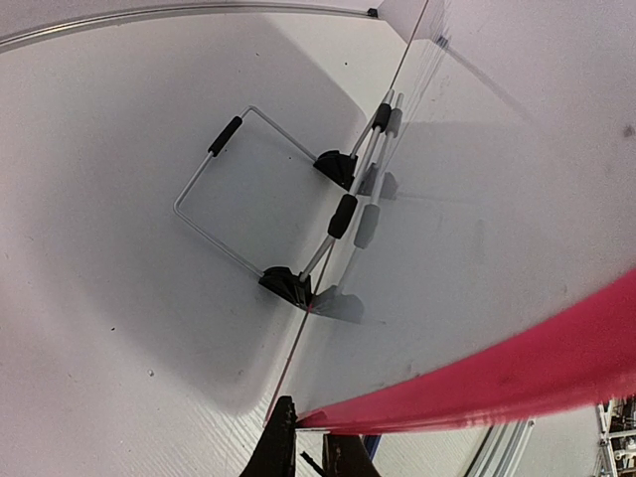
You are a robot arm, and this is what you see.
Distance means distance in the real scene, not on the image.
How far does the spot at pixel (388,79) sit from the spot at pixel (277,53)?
22.7 cm

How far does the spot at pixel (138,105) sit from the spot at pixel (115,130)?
4.0 cm

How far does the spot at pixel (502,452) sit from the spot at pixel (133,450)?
44.7 cm

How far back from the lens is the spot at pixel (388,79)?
56.2 cm

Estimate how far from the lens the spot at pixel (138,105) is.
29.6 cm

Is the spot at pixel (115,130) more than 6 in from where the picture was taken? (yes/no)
yes

